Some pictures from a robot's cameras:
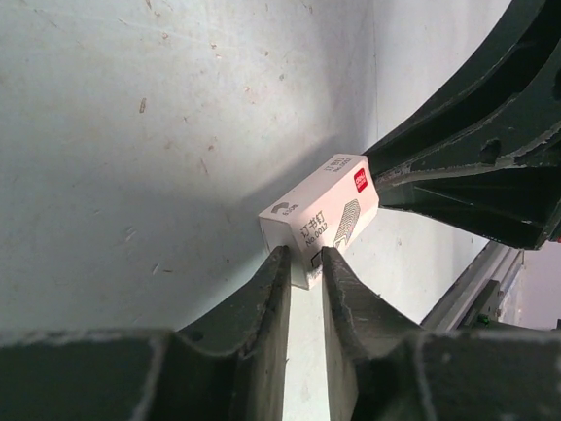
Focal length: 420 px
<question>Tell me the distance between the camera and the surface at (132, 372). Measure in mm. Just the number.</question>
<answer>33</answer>
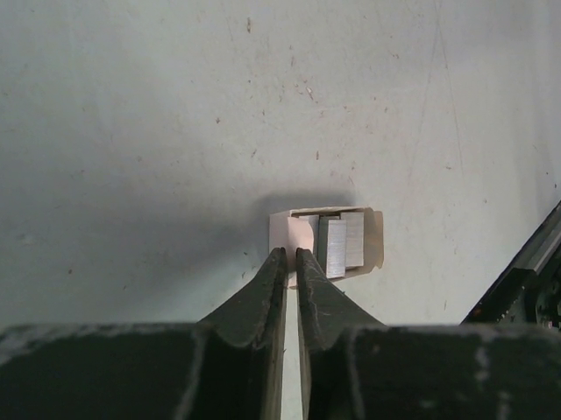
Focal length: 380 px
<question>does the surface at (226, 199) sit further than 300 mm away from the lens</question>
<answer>nope</answer>
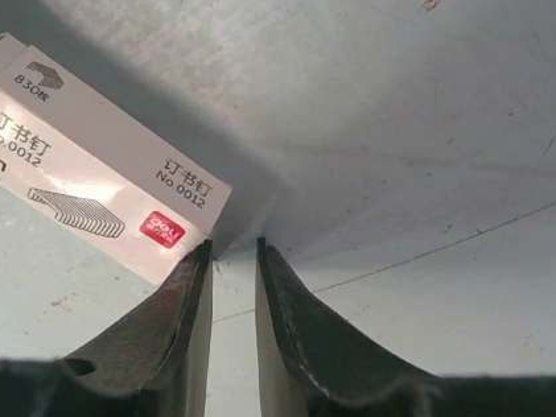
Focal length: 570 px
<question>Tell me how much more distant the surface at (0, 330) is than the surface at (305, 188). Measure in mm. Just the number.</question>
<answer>56</answer>
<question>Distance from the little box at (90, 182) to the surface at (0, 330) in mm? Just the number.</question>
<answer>103</answer>
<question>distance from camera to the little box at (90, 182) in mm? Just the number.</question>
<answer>120</answer>
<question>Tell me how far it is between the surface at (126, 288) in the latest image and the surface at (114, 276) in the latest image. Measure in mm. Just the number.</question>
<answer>5</answer>
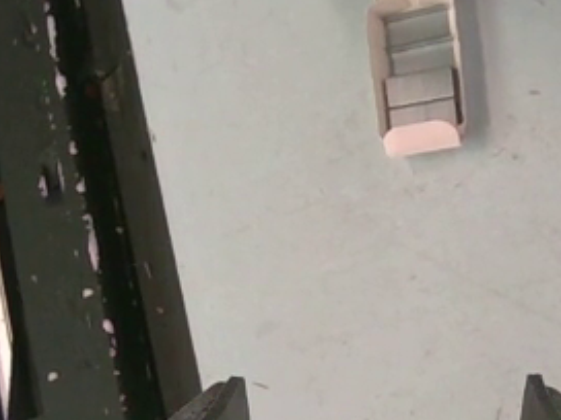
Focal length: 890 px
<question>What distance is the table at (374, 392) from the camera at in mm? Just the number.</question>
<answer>336</answer>
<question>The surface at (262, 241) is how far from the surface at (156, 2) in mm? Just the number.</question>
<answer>119</answer>
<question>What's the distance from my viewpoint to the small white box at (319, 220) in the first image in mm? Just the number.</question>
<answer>149</answer>
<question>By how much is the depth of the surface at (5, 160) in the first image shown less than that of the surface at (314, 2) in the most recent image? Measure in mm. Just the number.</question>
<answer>287</answer>
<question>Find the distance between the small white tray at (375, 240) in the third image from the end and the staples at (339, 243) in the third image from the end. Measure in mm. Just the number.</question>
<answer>25</answer>
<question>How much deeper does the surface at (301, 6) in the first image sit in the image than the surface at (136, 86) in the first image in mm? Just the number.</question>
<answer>49</answer>
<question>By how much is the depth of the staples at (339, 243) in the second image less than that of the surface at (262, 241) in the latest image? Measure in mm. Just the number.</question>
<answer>192</answer>
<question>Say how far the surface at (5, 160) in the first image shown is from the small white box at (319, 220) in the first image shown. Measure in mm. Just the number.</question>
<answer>94</answer>
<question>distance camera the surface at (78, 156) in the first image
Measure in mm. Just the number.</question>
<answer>100</answer>
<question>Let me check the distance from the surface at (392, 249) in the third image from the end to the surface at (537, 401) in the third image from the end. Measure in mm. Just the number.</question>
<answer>192</answer>
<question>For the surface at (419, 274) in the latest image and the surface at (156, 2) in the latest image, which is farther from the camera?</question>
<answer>surface at (156, 2) in the latest image</answer>
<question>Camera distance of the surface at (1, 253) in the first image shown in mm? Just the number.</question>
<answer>90</answer>
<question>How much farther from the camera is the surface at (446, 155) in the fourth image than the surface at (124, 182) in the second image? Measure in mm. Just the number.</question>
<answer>218</answer>
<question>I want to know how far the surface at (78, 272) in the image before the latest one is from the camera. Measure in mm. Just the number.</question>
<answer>167</answer>
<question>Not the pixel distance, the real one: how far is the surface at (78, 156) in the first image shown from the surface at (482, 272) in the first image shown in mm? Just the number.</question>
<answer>422</answer>
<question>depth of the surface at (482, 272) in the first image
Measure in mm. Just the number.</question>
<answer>424</answer>
